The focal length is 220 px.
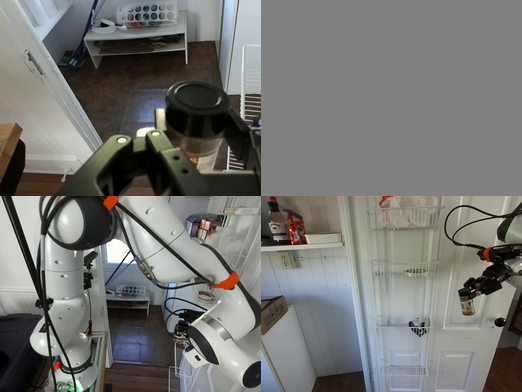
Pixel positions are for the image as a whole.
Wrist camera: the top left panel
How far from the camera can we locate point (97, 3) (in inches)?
63.12

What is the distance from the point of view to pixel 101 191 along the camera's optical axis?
3.53 inches

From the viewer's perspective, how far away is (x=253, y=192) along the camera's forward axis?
81mm

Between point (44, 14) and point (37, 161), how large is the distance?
922 millimetres

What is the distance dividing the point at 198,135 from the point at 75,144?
0.945 m

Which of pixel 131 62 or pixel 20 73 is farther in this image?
pixel 131 62

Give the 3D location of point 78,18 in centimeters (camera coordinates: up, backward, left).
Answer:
(63.9, -185.0, 41.3)

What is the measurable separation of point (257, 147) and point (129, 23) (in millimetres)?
1576

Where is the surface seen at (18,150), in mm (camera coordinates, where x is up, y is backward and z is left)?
(-120, -537, 250)

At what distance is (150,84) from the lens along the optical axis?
1585mm

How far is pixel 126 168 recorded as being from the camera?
11.7 centimetres

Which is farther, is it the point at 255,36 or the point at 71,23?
the point at 71,23

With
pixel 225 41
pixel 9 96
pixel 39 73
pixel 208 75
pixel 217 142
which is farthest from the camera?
pixel 208 75

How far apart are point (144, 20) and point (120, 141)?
1.516 m

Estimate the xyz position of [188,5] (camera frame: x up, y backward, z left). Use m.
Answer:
(0.671, -1.567, -0.419)

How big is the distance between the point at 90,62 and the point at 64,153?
38.91 inches

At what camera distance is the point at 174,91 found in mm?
154

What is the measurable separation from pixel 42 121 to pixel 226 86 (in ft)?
3.375

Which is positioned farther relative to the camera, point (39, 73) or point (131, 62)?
point (131, 62)

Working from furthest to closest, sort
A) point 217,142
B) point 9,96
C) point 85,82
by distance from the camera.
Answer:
point 85,82 > point 9,96 > point 217,142

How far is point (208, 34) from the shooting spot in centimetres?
171.0

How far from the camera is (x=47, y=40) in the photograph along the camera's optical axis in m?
1.863

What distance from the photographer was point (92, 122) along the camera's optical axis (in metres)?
1.479
